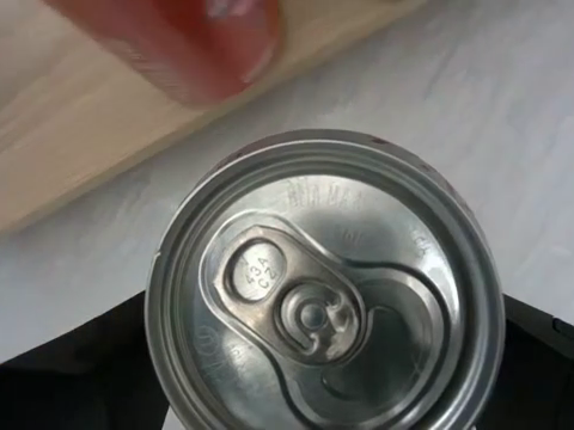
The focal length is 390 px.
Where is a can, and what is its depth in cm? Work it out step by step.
Location: (325, 312)
Edges: (150, 279), (498, 279)
Size in pixels = 498 - 150 = 348 px
Physical size ≈ 6.0 cm
Depth = focal length · physical size / size in pixels = 390 · 6.0 / 348 = 6.7 cm
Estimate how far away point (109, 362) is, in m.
0.061
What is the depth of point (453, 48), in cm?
19.1
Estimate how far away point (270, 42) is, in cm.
14.8
